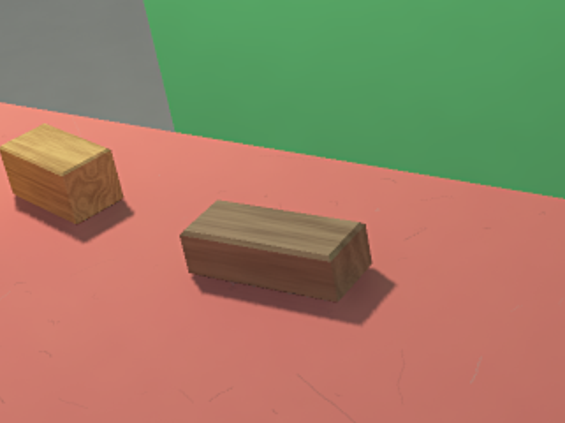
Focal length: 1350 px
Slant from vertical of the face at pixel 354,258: 0°
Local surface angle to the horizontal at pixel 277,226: 0°
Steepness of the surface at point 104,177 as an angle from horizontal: 90°
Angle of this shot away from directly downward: 61°
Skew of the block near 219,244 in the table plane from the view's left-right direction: 32°
